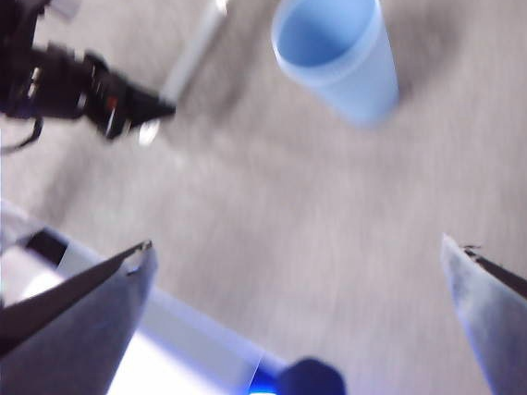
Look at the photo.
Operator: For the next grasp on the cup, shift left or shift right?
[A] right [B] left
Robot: A
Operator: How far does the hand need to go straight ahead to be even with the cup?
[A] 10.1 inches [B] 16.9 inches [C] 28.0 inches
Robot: A
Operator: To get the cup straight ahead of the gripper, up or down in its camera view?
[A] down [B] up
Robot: B
